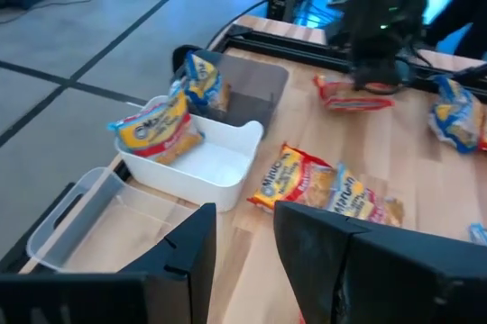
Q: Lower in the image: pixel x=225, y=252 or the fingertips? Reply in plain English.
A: Pixel x=225, y=252 is lower in the image.
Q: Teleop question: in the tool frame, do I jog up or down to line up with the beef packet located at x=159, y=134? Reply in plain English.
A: It's down in the gripper's frame.
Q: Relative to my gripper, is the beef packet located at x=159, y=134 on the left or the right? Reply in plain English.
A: Left, no doubt.
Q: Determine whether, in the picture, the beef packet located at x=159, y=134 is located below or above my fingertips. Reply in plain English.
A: In the picture, the beef packet located at x=159, y=134 is above the fingertips.
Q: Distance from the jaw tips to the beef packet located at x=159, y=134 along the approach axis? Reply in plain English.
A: It's 34.2 centimeters.
